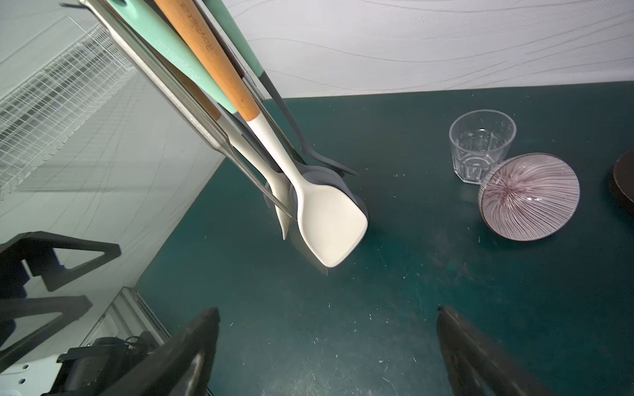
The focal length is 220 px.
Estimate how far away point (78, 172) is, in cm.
53.1
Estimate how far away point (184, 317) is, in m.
0.500
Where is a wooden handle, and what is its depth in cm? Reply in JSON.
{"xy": [241, 96], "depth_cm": 19.9}
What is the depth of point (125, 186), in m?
0.606
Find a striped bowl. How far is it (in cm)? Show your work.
Location: (529, 190)
Edge pixels: (519, 155), (539, 238)
Apparent size = √((539 - 519)² + (238 - 155)²) = 85 px
True size ≈ 11.0 cm
Distance = focal length × true size / apparent size = 220 × 11.0 / 85 = 28.5 cm
